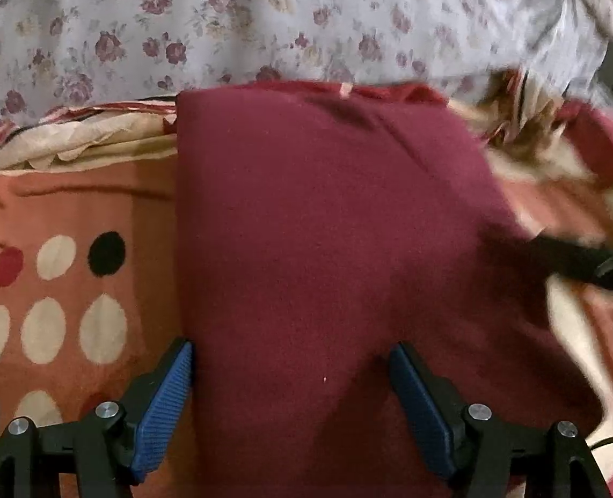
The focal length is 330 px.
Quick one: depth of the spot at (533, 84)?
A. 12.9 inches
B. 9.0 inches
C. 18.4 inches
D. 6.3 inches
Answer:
A
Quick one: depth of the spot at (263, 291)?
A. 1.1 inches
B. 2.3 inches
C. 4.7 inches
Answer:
C
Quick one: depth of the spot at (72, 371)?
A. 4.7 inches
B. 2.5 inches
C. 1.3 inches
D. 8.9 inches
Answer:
A
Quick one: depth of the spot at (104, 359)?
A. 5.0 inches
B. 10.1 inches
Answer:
A
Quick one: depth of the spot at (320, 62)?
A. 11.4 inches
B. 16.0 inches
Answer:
A
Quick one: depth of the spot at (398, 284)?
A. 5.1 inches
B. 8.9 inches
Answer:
A
